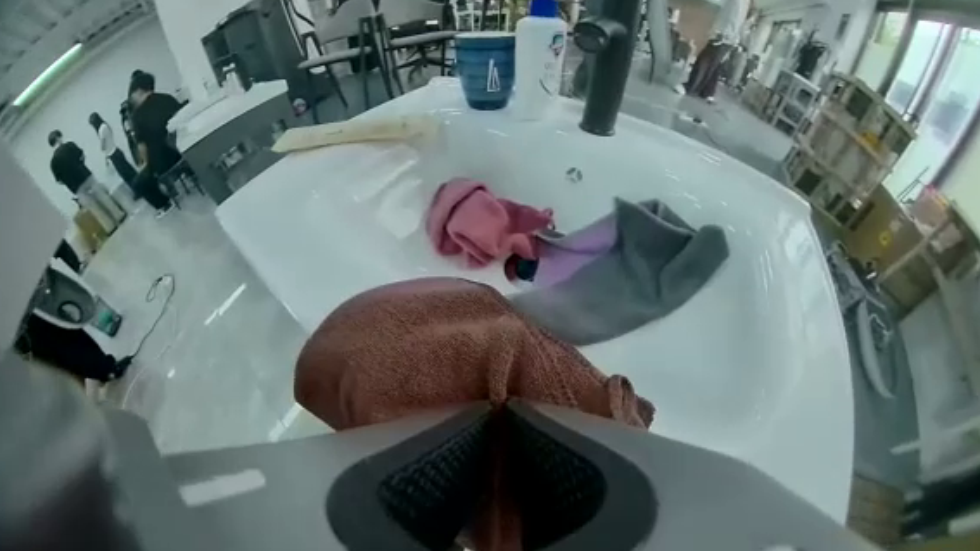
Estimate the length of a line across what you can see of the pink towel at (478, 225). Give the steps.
Real size ≈ 12.1 cm
Edge pixels: (431, 207), (534, 247)
Apparent size = √((534 - 431)² + (247 - 207)²) = 110 px
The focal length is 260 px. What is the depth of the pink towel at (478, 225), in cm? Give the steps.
Distance = focal length × real size / apparent size = 260 × 12.1 / 110 = 28.6 cm
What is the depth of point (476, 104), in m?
0.314
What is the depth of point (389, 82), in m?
1.534
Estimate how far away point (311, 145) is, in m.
0.256
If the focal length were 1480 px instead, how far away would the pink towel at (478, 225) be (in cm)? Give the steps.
Distance = focal length × real size / apparent size = 1480 × 12.1 / 110 = 162.8 cm
